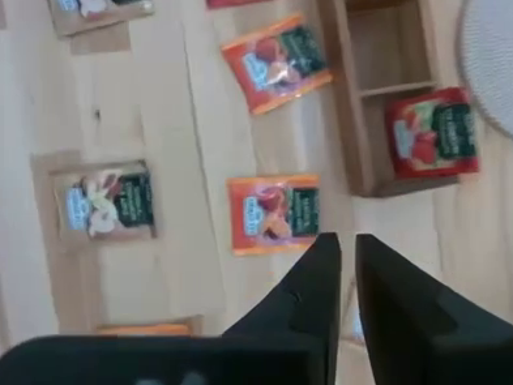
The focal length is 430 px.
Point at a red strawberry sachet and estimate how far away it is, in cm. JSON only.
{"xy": [428, 119], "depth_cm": 33.9}
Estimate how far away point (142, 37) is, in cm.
34.9
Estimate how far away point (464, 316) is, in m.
0.064
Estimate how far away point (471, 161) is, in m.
0.321
